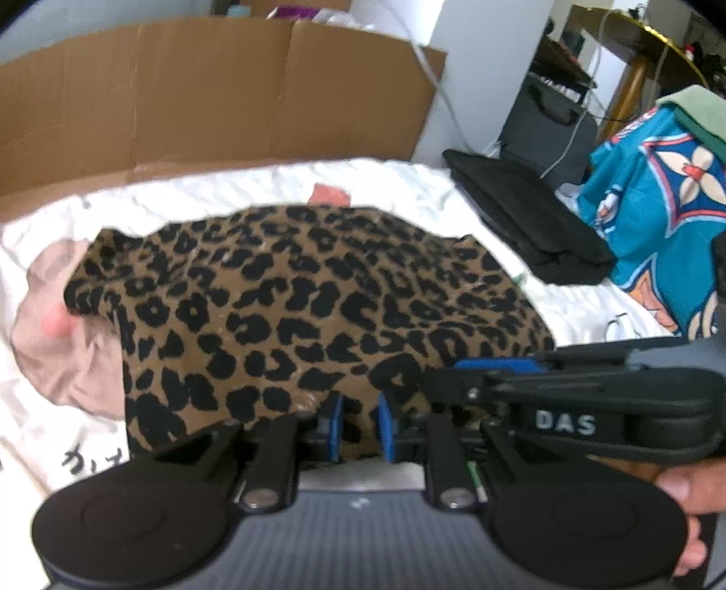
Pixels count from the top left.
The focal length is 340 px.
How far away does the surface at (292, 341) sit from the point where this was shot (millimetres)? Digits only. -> 180
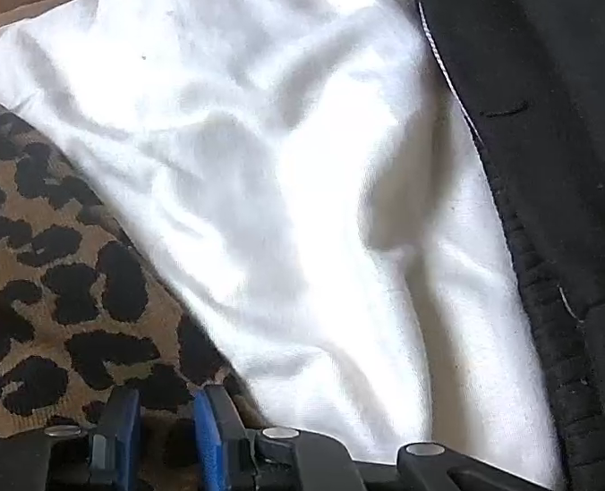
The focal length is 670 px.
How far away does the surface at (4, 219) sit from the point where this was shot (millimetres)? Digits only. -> 193
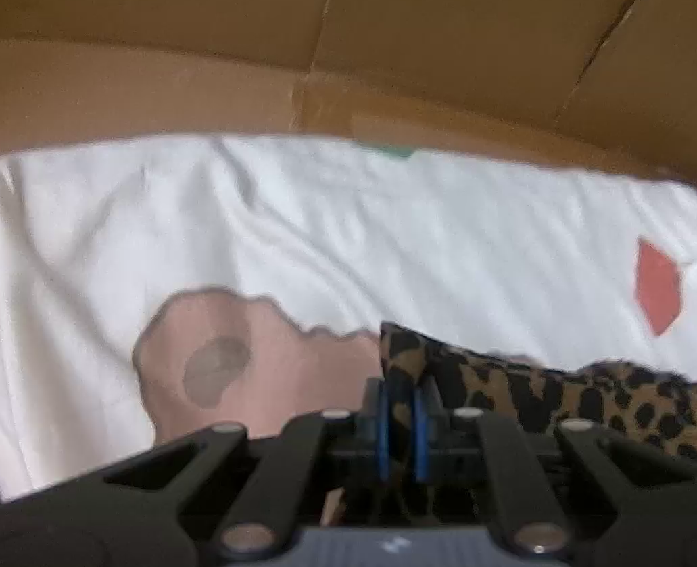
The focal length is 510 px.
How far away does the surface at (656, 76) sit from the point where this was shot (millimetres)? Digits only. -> 326
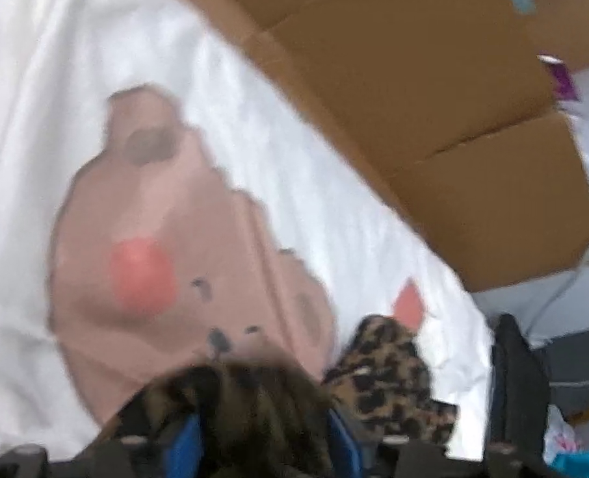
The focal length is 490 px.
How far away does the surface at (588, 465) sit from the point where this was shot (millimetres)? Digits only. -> 598
